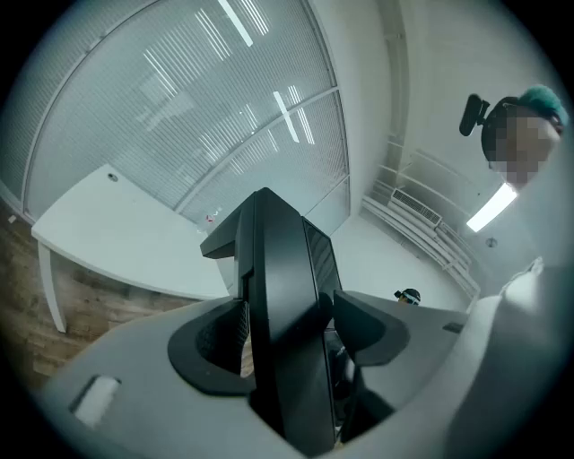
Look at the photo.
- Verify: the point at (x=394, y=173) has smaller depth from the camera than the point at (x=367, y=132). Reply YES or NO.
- NO
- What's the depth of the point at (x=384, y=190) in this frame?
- 2.28 m
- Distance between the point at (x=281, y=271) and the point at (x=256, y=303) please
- 0.03 m
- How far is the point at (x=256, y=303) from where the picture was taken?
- 0.09 m
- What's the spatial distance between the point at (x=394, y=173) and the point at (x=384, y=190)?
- 0.38 m
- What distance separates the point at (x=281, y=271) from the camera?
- 0.10 m
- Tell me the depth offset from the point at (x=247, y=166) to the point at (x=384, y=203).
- 1.36 m
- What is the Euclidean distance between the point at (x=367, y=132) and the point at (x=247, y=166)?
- 1.61 m
